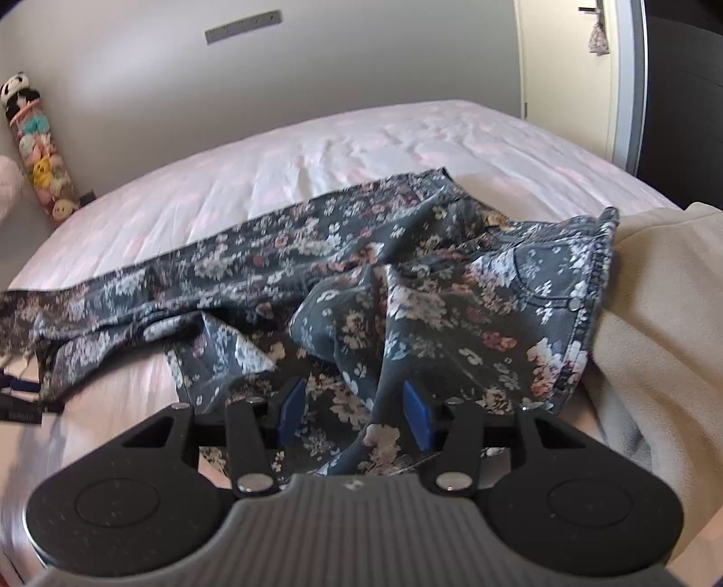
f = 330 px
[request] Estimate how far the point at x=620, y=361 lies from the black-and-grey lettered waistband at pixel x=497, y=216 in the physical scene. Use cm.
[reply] not in frame
[request] Work out which of the point at x=376, y=16 and the point at x=168, y=343 is closer to the camera.
[reply] the point at x=168, y=343
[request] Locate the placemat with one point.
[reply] no placemat in this image
[request] Find the distance between the waistband and the camera. Use cm.
[reply] 18.1 cm
[request] Estimate how far from the lens the door is. Use cm.
[reply] 115.7 cm
